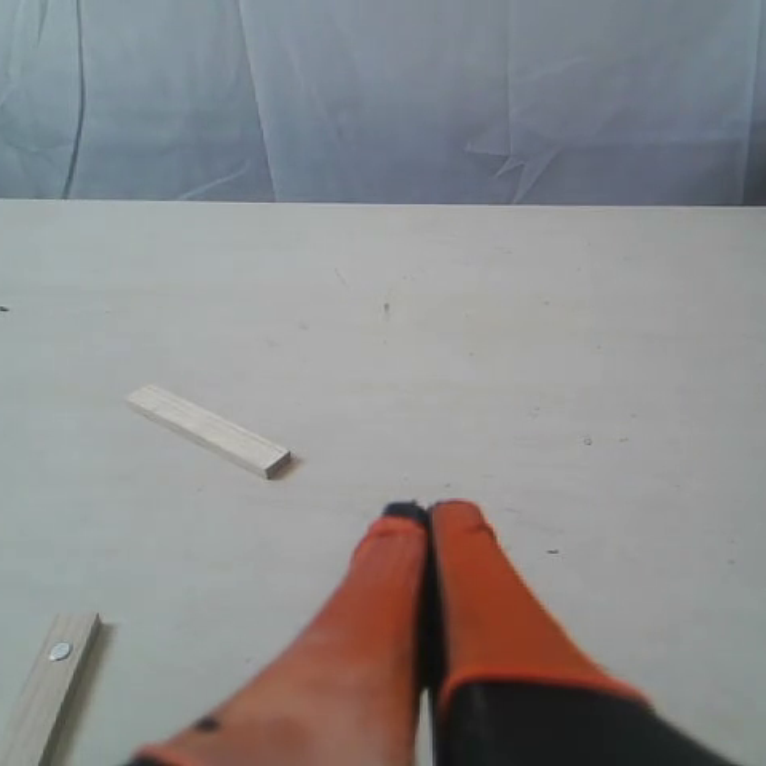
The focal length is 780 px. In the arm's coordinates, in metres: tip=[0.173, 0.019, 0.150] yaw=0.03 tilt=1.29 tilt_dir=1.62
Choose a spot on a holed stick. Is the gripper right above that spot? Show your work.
Holed stick: pixel (47, 701)
Going straight down, the gripper lands: below the image
Offset right in the image ≈ -0.151 m
Offset up in the image ≈ 0.084 m
Image right, in the arm's axes = (cos(yaw), sin(yaw)) = (cos(0.03), sin(0.03)) = (1.000, 0.030)
Image up, in the arm's axes = (-sin(yaw), cos(yaw)) = (-0.030, 1.000)
Move = offset right × image right + offset up × image up = -0.151 × (1.000, 0.030) + 0.084 × (-0.030, 1.000) = (-0.154, 0.079) m
New position = tip + move = (0.173, 0.019) + (-0.154, 0.079) = (0.019, 0.098) m
Length of the move = √((-0.154)² + 0.079²) = 0.173 m
Lined up (within 0.02 m)? 0.173 ≥ 0.02, so no
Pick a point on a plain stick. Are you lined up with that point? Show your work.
Plain stick: pixel (206, 431)
Going straight down, the gripper lands: below the image
Offset right in the image ≈ -0.123 m
Offset up in the image ≈ 0.229 m
Image right, in the arm's axes = (cos(yaw), sin(yaw)) = (cos(0.03), sin(0.03)) = (1.000, 0.030)
Image up, in the arm's axes = (-sin(yaw), cos(yaw)) = (-0.030, 1.000)
Move = offset right × image right + offset up × image up = -0.123 × (1.000, 0.030) + 0.229 × (-0.030, 1.000) = (-0.130, 0.225) m
New position = tip + move = (0.173, 0.019) + (-0.130, 0.225) = (0.043, 0.244) m
Length of the move = √((-0.130)² + 0.225²) = 0.260 m
Lined up (within 0.02 m)? 0.260 ≥ 0.02, so no
